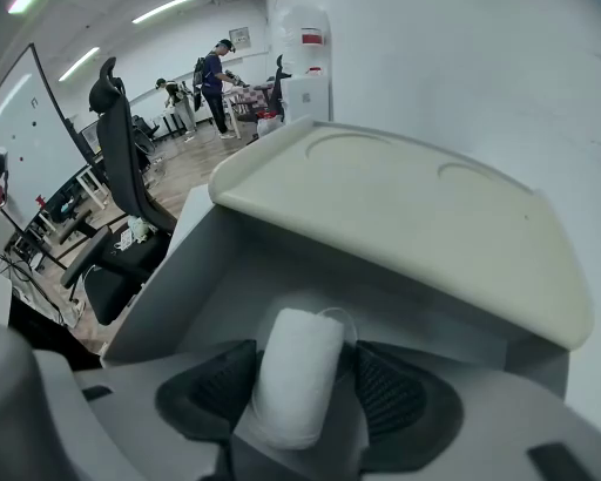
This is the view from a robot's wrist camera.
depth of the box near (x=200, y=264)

About 4.4 inches

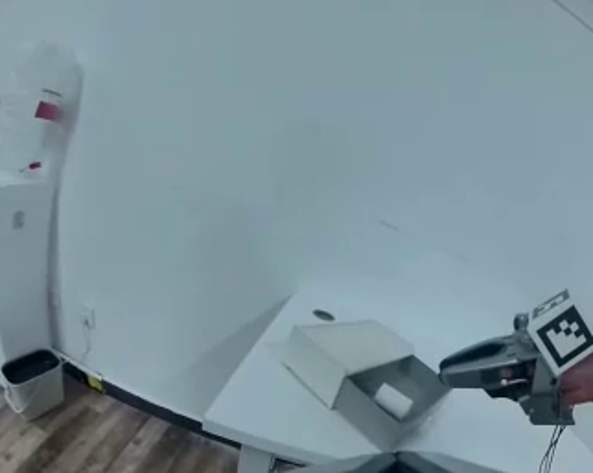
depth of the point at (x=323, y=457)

About 11.2 inches

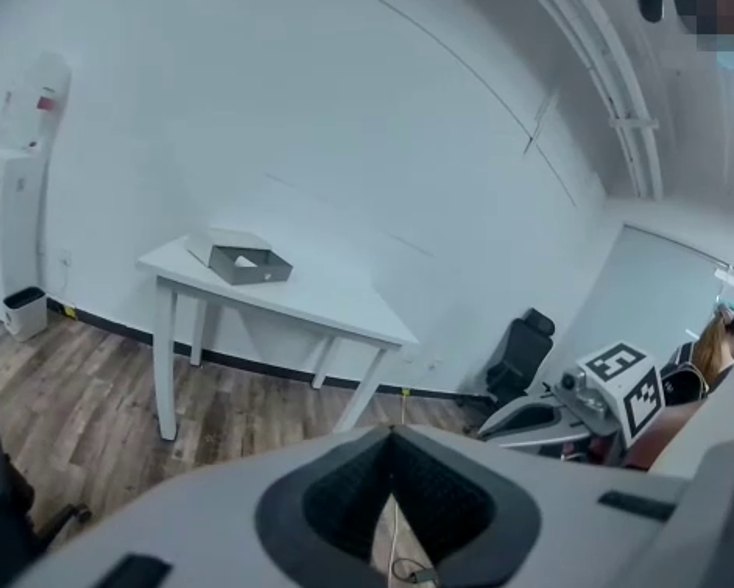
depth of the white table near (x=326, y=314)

About 27.4 inches

